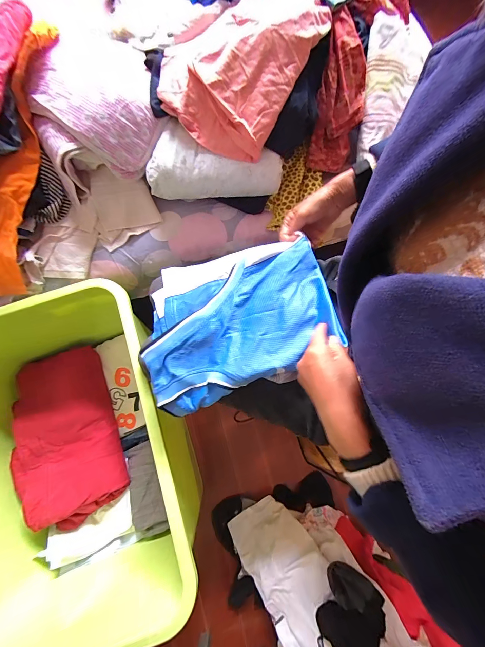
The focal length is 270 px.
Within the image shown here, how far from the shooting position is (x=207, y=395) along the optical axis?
0.450 metres

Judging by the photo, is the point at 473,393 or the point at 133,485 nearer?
the point at 473,393

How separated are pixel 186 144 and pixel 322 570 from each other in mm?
976

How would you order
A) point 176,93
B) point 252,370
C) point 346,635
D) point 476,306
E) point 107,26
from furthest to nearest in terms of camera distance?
point 107,26 > point 346,635 > point 176,93 > point 252,370 > point 476,306

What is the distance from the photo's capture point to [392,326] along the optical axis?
137mm

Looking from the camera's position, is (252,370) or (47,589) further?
(47,589)

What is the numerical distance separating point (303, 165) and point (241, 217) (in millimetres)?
166

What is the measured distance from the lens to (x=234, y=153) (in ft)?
1.610

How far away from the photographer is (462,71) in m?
0.151

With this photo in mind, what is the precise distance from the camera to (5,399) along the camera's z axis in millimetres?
734

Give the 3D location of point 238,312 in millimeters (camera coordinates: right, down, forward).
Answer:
(-7, -18, 443)

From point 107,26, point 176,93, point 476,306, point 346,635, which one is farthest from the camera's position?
point 107,26

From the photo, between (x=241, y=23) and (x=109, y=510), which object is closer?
(x=241, y=23)

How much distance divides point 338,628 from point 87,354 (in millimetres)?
877

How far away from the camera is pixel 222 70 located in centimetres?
44.2

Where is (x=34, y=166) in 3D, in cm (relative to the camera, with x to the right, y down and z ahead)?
(-39.7, -30.1, 51.2)

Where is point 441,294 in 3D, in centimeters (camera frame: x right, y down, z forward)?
(8.5, -1.2, 11.5)

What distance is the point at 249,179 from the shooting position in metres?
0.521

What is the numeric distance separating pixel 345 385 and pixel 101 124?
0.586 metres

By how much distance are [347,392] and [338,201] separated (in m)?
0.320

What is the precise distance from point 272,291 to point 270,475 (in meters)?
0.653

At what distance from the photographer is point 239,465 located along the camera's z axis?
844mm

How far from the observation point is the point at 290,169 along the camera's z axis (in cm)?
57.6
